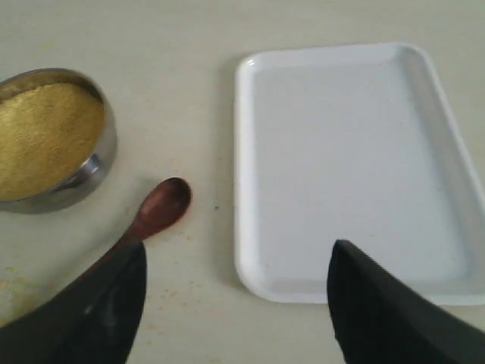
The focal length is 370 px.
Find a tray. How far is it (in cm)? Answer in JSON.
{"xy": [348, 152], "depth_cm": 34.2}
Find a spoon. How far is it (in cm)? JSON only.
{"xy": [155, 211], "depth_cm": 32.5}
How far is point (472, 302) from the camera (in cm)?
26.0
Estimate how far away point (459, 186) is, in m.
0.307
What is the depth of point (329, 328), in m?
0.267
